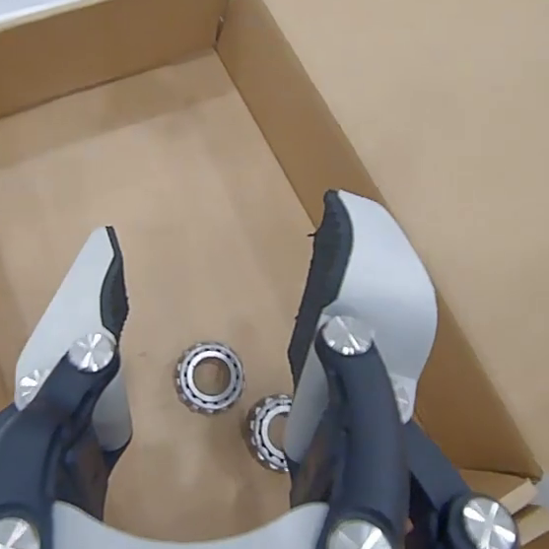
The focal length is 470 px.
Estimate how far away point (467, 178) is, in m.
0.22
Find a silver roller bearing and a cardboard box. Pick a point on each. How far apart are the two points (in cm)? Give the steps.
Silver roller bearing: at (209, 371), depth ≈ 25.4 cm
Cardboard box: at (516, 45), depth ≈ 23.7 cm
Difference in the image plane ≈ 23.5 cm
Depth difference = 25.4 - 23.7 = 1.7 cm
Straight-line distance = √(difference in the image plane² + depth difference²) = √(23.5² + 1.7²) = 23.6 cm
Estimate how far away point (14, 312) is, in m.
0.27
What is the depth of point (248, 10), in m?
0.28
